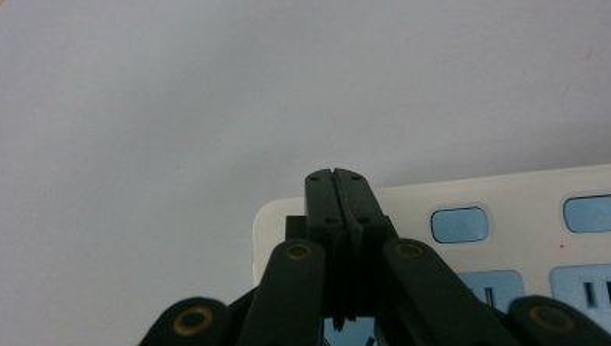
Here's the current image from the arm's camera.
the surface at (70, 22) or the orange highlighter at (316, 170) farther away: Not in view
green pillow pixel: Not found
